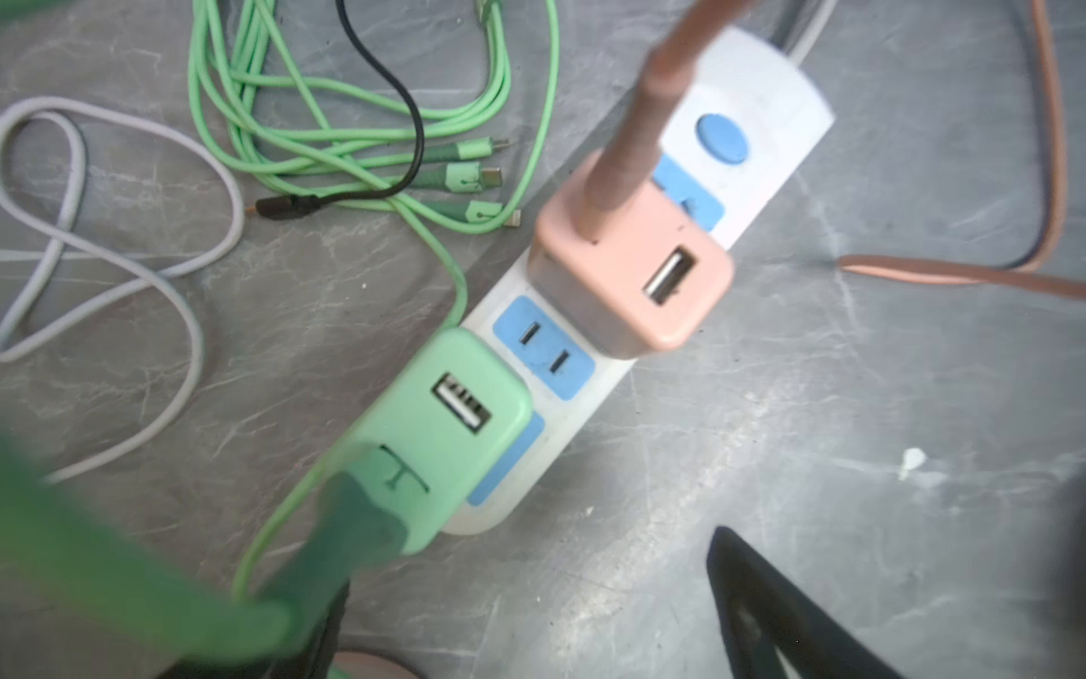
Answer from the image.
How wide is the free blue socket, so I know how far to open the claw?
around 0.7 inches

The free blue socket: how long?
around 1.4 inches

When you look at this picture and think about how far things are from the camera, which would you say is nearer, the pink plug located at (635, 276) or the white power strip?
the pink plug

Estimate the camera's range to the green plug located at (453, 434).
around 3.0 inches

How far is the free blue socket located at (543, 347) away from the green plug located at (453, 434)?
around 2.2 inches

